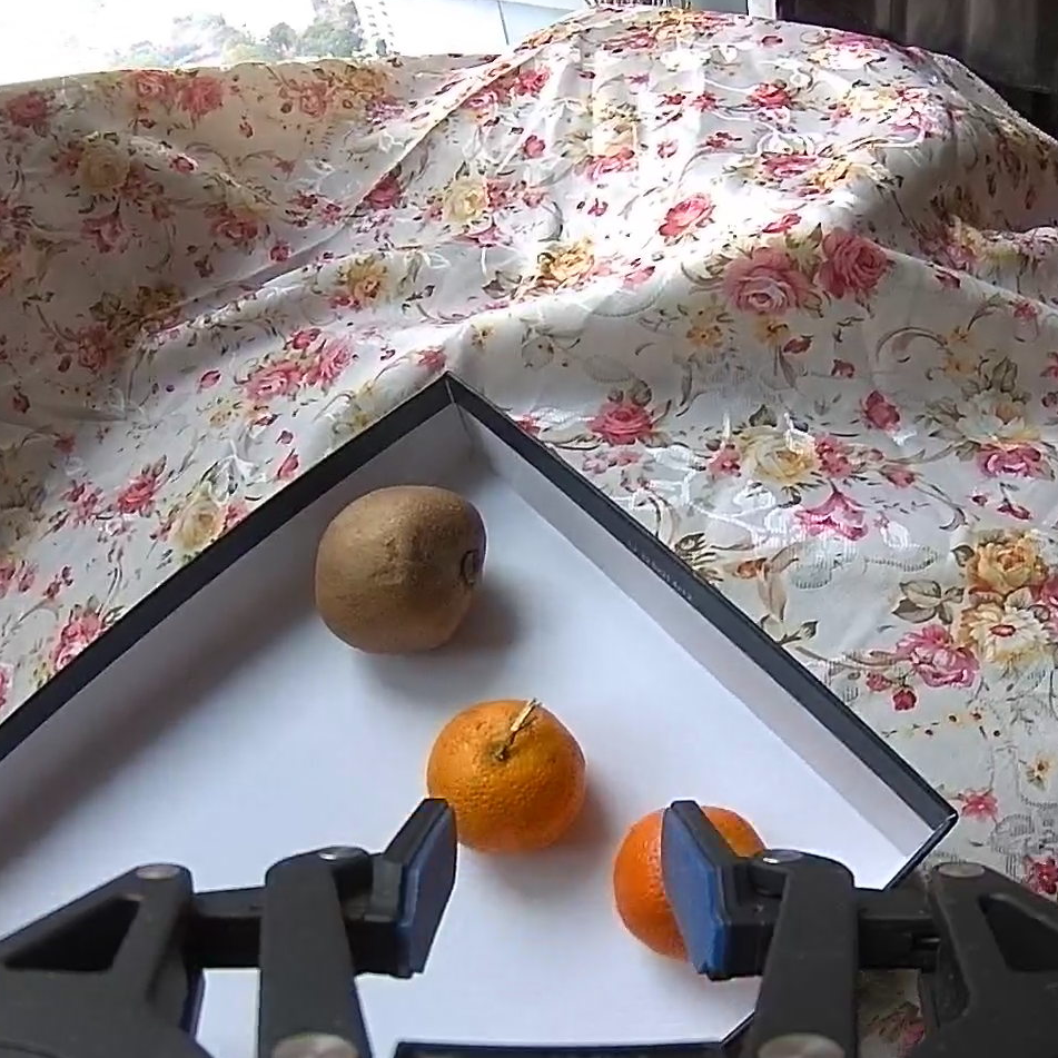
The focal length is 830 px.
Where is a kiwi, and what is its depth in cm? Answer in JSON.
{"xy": [395, 576], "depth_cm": 23.6}
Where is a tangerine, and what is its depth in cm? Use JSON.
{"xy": [506, 762], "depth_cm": 21.0}
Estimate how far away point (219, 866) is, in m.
0.243
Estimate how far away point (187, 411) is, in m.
0.370
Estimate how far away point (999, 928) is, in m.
0.077
